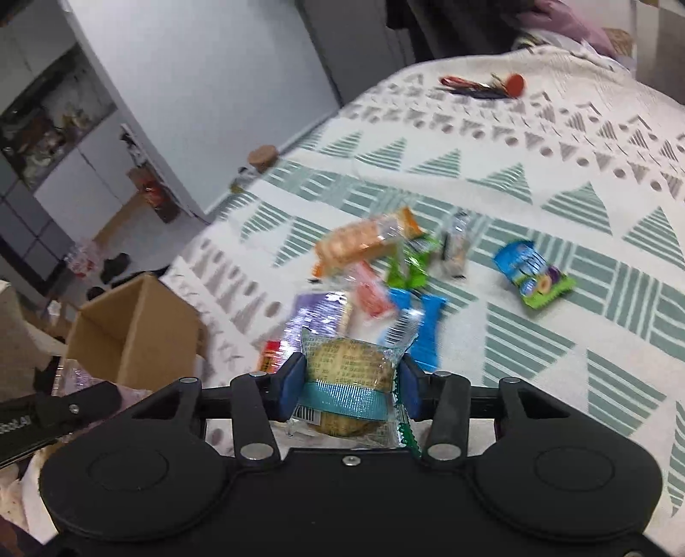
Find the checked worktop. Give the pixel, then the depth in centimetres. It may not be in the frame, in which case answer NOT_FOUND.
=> NOT_FOUND
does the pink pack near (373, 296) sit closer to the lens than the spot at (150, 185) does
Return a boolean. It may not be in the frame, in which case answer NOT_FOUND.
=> true
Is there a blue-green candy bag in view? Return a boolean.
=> true
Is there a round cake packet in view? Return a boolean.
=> true
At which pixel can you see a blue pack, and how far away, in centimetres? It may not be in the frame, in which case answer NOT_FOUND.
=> (422, 330), 20.9 cm
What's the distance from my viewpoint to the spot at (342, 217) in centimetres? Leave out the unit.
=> 34.6
